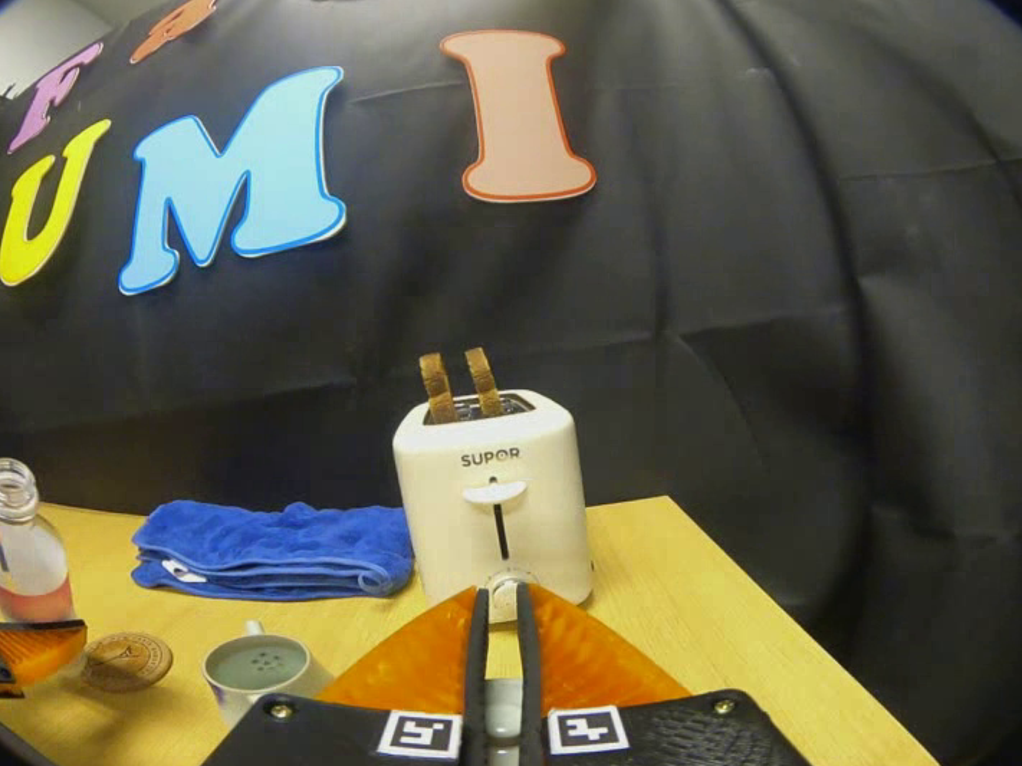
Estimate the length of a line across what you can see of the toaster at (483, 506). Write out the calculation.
Actual span ≈ 11.9 cm
Edges: (405, 517), (583, 492)
Span in pixels = √((583 − 405)² + (517 − 492)²) = 180 px
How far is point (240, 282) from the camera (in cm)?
47.8
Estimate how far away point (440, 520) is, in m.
0.282
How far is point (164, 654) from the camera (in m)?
0.216
